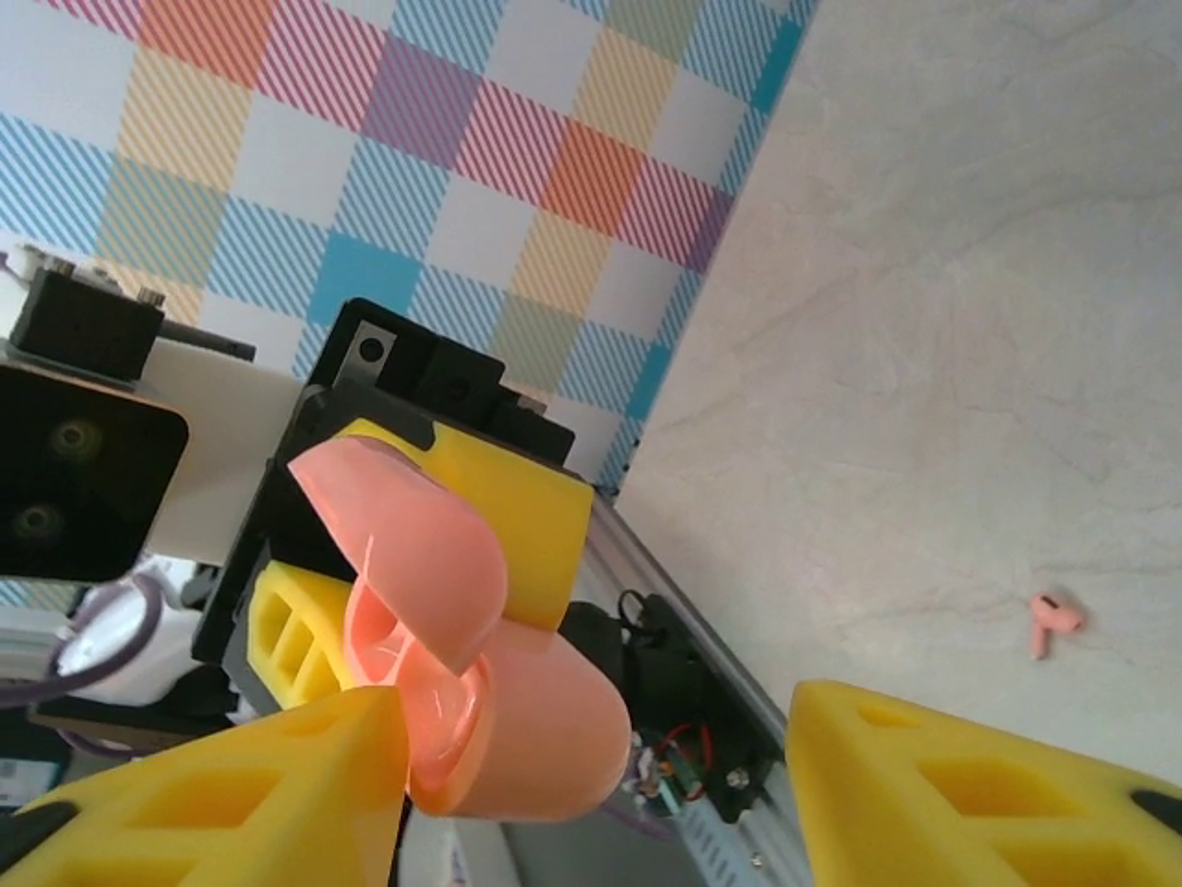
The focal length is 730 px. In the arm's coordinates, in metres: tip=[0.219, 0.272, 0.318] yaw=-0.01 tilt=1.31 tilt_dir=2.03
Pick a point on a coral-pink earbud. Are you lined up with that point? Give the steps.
Coral-pink earbud: pixel (1057, 618)
Where the gripper would land if lowered straight down: (594, 720)
Error right in the image: about -0.086 m, after correcting for the viewing angle (in raw pixels, the point is right of the landing spot)
Error up in the image: about 0.093 m
Image right, in the arm's axes = (cos(yaw), sin(yaw)) = (cos(-0.01), sin(-0.01)) = (1.000, -0.010)
Image up, in the arm's axes = (-sin(yaw), cos(yaw)) = (0.010, 1.000)
Move = error right * image right + error up * image up = -0.086 * (1.000, -0.010) + 0.093 * (0.010, 1.000) = (-0.085, 0.094) m
Goal = tip + move = (0.219, 0.272) + (-0.085, 0.094) = (0.134, 0.366) m
Distance to move = sqrt((-0.085)^2 + 0.094^2) = 0.127 m
Lined up (within 0.02 m)? 0.127 >= 0.02, so no
